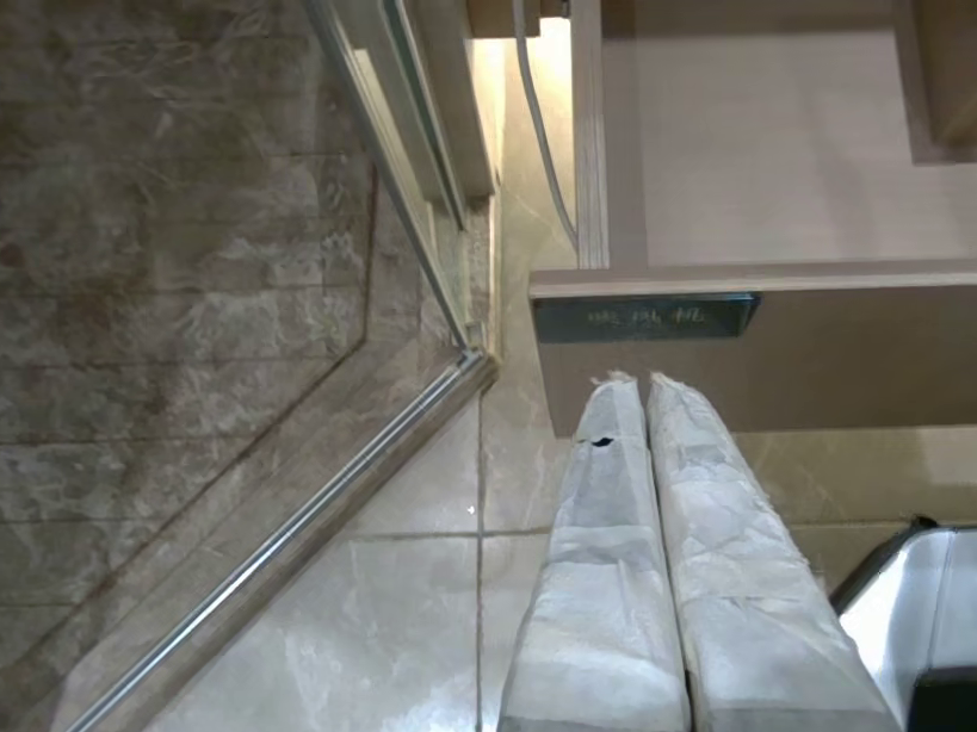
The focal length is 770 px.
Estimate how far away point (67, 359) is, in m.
0.75
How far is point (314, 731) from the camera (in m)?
0.68
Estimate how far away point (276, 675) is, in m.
0.69
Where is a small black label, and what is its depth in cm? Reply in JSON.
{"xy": [655, 317], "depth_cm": 32.4}
